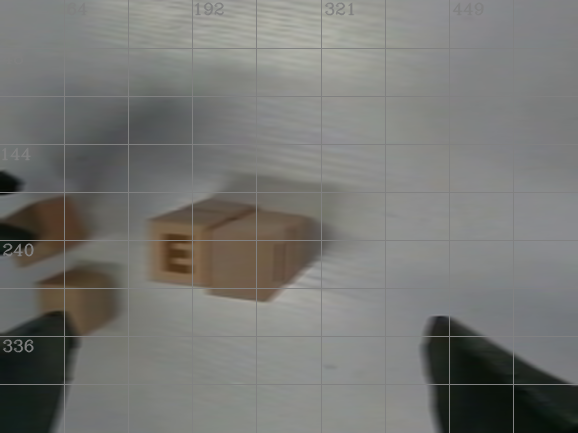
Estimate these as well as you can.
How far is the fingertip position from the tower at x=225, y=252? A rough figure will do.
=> 0.13 m
